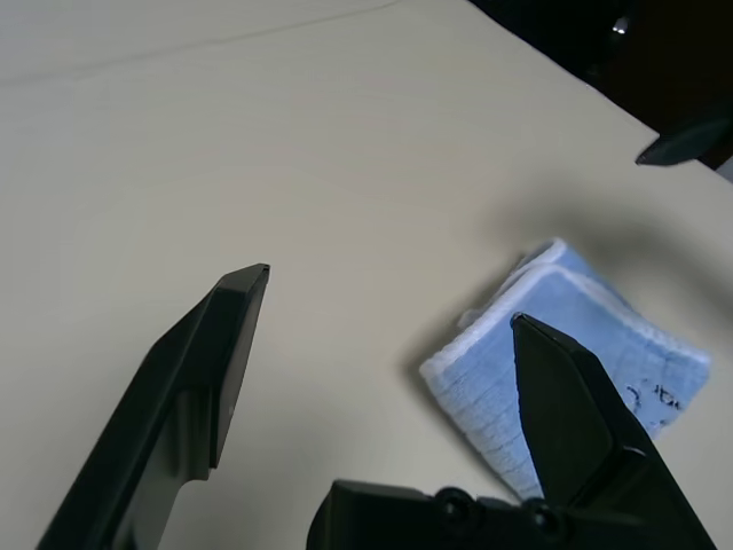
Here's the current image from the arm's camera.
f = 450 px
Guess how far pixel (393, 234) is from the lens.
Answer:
roughly 318 mm
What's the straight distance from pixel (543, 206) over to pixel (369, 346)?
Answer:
roughly 209 mm
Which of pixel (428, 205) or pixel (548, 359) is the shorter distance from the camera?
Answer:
pixel (548, 359)
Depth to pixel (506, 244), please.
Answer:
roughly 339 mm
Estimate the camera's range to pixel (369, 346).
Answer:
roughly 262 mm
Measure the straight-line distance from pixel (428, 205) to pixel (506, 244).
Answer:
roughly 65 mm
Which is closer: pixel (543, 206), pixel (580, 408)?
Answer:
pixel (580, 408)
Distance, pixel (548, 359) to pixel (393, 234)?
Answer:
roughly 220 mm
